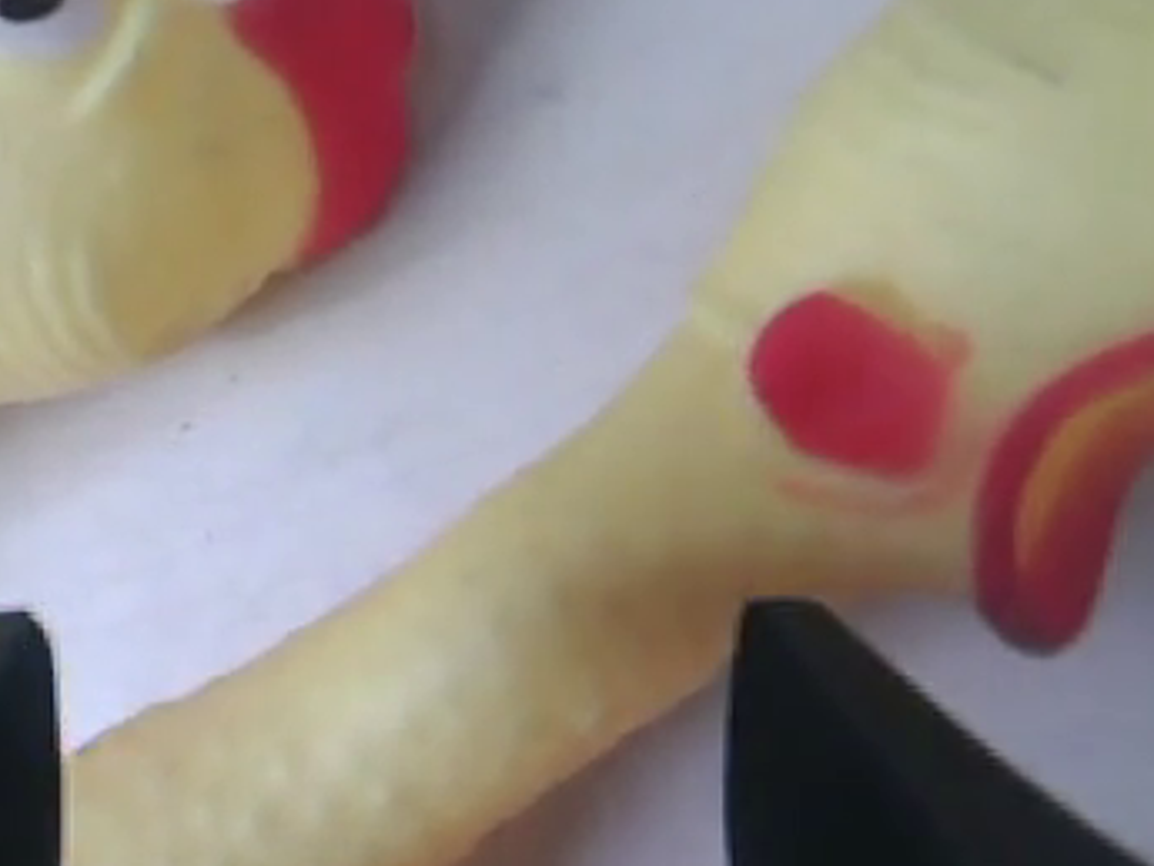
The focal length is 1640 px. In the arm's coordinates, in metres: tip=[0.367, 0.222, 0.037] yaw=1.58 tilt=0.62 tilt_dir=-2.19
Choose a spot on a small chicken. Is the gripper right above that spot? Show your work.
Small chicken: at (1122, 195)
Spot straight below the gripper: (515, 661)
Offset right in the picture ≈ 0.046 m
Offset up in the picture ≈ 0.040 m
Picture right, in the arm's axes = (cos(yaw), sin(yaw)) = (cos(1.58), sin(1.58)) = (-0.009, 1.000)
Picture up, in the arm's axes = (-sin(yaw), cos(yaw)) = (-1.000, -0.009)
Move = offset right × picture right + offset up × picture up = 0.046 × (-0.009, 1.000) + 0.040 × (-1.000, -0.009) = (-0.040, 0.046) m
Target = tip + move = (0.367, 0.222) + (-0.040, 0.046) = (0.327, 0.268) m
Distance to move = √((-0.040)² + 0.046²) = 0.061 m
Lined up (within 0.02 m)? 0.061 ≥ 0.02, so no
